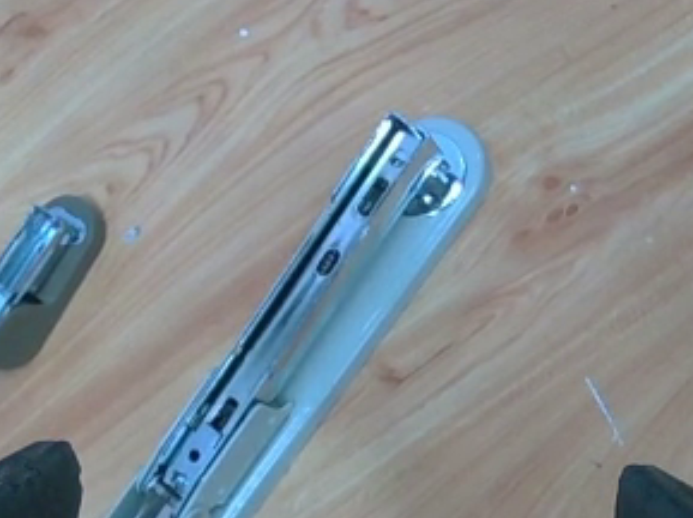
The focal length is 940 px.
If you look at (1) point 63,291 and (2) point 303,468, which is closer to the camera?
(2) point 303,468

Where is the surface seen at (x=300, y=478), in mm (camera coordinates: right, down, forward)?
(-15, 70, 295)

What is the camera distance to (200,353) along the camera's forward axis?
31.9 cm

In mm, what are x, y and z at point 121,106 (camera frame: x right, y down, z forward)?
(-84, -56, 358)

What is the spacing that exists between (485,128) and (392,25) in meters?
0.052

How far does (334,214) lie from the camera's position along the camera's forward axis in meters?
0.285

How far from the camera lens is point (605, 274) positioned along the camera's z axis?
0.283 m

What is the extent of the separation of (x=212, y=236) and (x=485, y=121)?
101mm

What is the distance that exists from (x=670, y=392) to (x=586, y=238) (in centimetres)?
5.3

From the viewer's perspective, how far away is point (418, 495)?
0.282 m

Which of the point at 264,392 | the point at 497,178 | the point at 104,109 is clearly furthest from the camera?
the point at 104,109

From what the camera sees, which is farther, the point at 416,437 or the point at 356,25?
the point at 356,25

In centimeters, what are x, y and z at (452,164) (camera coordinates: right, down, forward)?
(3.4, -2.9, 30.3)

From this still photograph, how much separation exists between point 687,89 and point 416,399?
12.6cm

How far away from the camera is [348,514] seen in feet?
0.942

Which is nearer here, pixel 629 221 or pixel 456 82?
pixel 629 221

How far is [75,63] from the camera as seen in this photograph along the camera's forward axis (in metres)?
0.371

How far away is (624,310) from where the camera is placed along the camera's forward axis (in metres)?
0.279

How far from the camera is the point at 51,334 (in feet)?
1.116

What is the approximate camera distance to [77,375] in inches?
13.08

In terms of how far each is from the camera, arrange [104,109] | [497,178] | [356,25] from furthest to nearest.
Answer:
[104,109] > [356,25] > [497,178]

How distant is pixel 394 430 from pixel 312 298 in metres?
0.049

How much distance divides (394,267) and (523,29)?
0.090 metres
